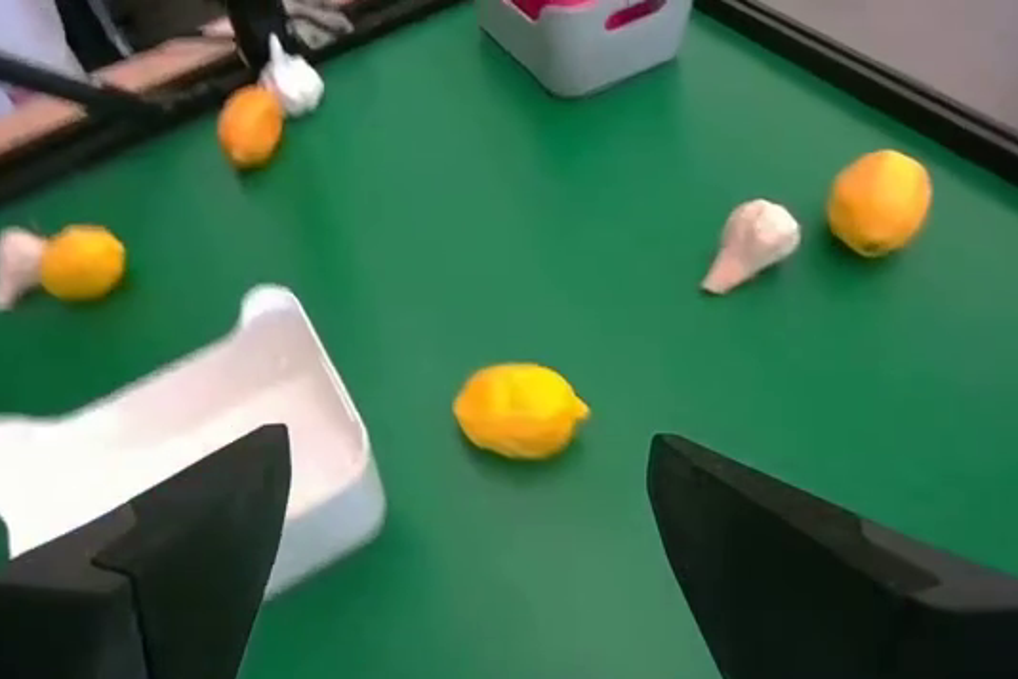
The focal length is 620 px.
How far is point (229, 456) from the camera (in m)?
0.089
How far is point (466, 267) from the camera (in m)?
0.441
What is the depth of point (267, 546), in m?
0.094
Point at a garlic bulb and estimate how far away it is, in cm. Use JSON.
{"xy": [761, 239], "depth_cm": 36.7}
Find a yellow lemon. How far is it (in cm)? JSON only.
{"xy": [519, 409], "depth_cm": 32.2}
